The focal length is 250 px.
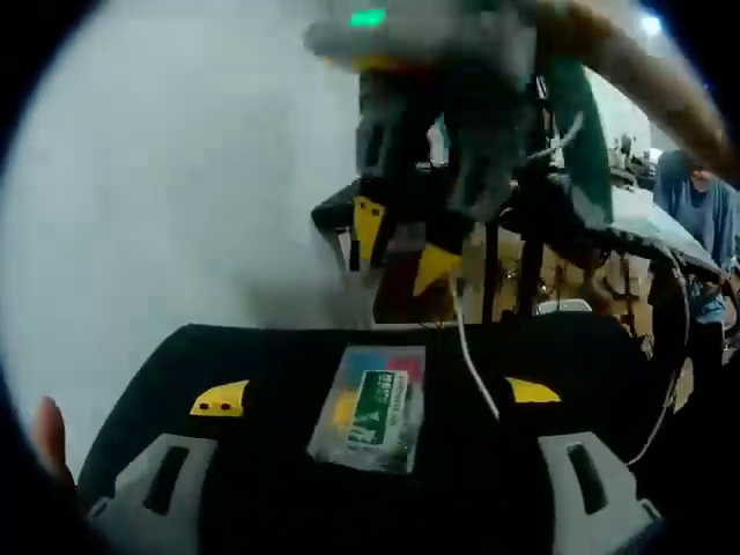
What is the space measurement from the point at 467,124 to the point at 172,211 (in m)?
0.513

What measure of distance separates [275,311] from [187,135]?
0.537 m

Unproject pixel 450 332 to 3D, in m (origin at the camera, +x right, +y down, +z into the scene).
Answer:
(0.073, 0.054, 0.226)

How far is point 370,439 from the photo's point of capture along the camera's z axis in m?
0.138

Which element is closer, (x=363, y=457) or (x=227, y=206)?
(x=363, y=457)

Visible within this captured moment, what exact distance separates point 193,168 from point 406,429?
589 millimetres

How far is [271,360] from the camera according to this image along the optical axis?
235 millimetres

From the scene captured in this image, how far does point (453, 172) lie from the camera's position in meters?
0.109

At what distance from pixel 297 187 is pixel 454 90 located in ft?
2.632

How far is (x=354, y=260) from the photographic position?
1037 millimetres

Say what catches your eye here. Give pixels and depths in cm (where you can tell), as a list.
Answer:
- closed black toolbox [278, 382]: 20.4 cm
- white tabletop [150, 185]

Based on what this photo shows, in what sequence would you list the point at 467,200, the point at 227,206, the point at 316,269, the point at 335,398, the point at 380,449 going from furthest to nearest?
the point at 316,269 → the point at 227,206 → the point at 335,398 → the point at 380,449 → the point at 467,200

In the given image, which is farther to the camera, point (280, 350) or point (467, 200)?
point (280, 350)

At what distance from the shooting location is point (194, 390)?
0.198 meters

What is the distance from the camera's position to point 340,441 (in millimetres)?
139

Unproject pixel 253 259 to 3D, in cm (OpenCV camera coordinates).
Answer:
(-32.4, -4.7, 59.5)

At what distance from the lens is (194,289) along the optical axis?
15.96 inches

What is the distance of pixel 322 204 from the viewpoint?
93.1cm
